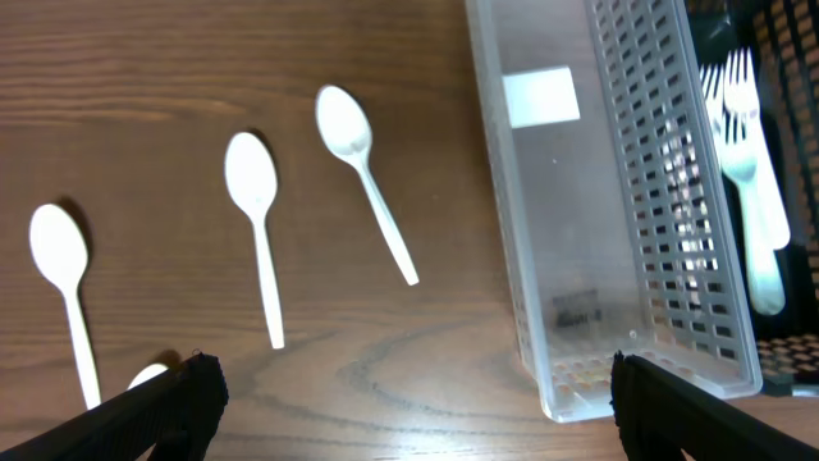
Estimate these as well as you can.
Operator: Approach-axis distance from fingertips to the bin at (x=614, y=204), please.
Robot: approx. 0.242 meters
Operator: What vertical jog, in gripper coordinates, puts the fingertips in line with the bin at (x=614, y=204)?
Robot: down 0.057 meters
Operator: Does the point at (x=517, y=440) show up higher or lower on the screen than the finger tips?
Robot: lower
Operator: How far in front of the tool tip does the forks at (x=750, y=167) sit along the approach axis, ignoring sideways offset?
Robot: approx. 0.245 meters
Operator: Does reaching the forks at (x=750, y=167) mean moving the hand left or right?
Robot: right
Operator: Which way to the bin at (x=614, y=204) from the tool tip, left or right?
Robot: right
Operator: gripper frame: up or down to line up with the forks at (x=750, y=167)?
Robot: down
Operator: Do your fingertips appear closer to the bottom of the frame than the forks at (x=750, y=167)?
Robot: yes
